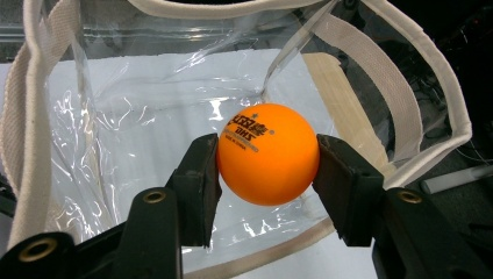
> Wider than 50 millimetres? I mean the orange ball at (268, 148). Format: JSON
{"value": false}
